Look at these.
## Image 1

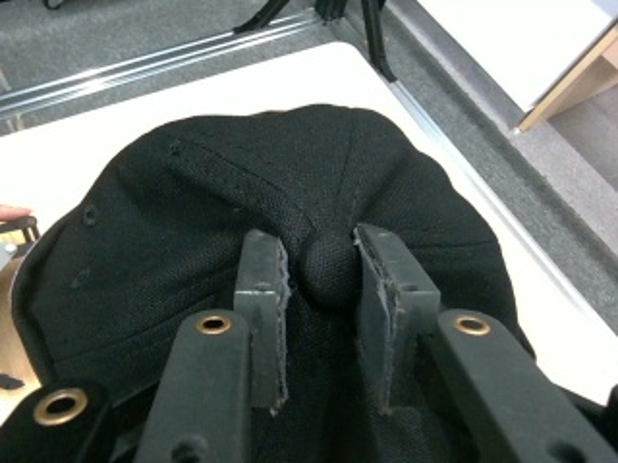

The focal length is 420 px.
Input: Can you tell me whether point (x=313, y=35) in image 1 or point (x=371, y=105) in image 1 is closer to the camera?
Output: point (x=371, y=105) in image 1
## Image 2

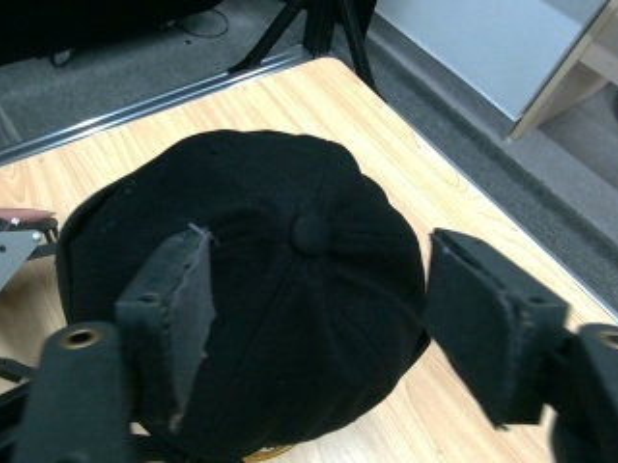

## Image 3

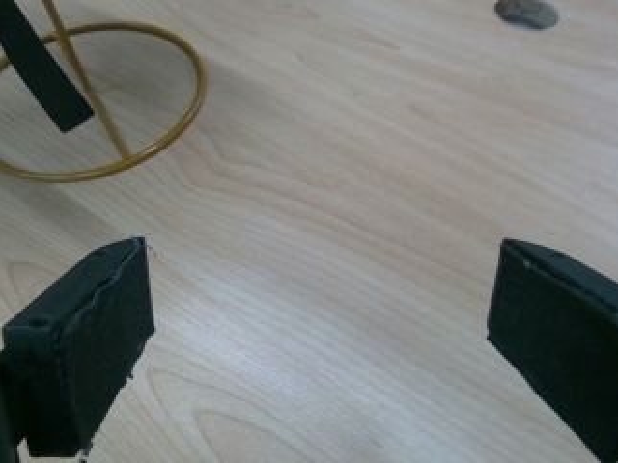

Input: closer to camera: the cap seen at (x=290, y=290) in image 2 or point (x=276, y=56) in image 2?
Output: the cap seen at (x=290, y=290) in image 2
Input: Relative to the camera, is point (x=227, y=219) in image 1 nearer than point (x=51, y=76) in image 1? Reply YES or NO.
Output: YES
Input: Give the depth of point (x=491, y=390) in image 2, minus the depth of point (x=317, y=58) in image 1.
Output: -49.1 centimeters
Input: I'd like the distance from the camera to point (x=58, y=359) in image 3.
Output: 5.9 centimeters
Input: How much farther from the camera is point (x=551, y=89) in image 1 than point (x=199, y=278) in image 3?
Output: 111.2 centimeters
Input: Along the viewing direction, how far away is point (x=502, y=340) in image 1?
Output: 6.9 centimeters
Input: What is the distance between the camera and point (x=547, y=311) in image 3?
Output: 8.0 centimeters
